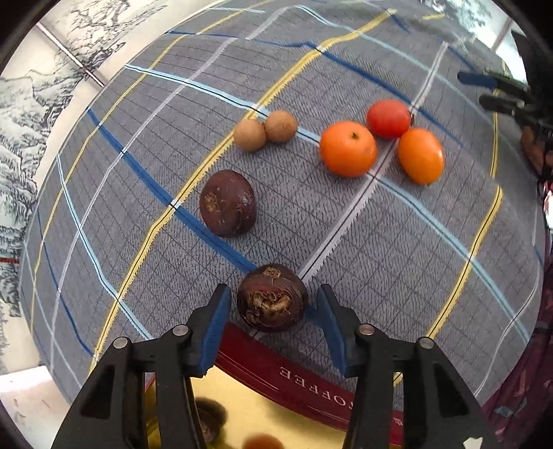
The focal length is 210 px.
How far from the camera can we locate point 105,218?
165mm

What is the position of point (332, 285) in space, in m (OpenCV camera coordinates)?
(0.037, 0.033, 0.132)

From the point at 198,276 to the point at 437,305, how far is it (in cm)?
17.9

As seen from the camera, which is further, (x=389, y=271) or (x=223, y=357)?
(x=389, y=271)

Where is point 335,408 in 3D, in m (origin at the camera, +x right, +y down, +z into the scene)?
(0.034, 0.098, 0.087)

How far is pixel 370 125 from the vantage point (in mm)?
135

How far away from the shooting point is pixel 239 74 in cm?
17.0

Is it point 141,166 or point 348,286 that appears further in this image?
point 141,166

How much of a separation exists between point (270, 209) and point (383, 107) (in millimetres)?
113

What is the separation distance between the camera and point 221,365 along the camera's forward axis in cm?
8.4

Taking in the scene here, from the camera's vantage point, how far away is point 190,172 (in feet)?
0.51

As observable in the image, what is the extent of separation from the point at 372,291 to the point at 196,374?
115 millimetres

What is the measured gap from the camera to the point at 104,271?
6.10 inches

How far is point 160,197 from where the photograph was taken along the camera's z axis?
0.16m

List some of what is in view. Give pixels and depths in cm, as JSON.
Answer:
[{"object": "red fruit", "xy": [389, 118], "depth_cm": 11.8}, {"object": "red tin", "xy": [311, 383], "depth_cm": 10.7}, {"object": "dark purple fruit", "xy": [272, 298], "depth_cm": 10.8}]

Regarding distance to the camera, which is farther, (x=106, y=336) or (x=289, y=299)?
(x=106, y=336)

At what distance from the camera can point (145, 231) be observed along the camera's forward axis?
154 millimetres

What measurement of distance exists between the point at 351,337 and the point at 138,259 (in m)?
0.17
